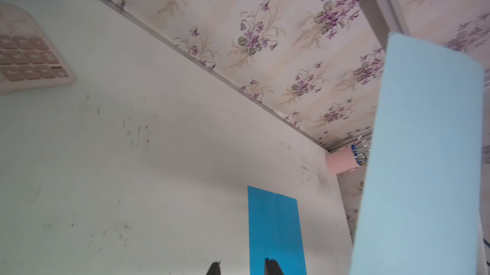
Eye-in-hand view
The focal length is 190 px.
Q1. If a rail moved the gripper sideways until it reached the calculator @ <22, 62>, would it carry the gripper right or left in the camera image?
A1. Left.

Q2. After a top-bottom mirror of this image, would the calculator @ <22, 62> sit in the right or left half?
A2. Left.

